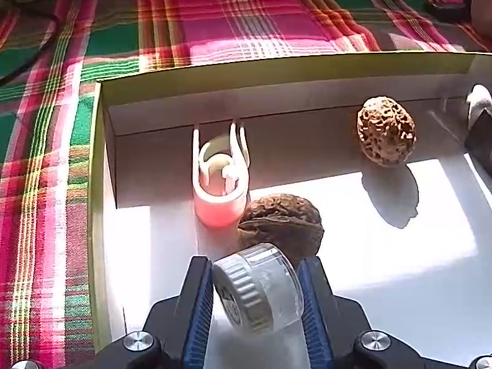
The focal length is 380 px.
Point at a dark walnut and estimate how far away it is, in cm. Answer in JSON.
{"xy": [283, 219], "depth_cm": 12.8}
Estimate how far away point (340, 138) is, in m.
0.185
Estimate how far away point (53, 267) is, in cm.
13.6
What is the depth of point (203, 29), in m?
0.245
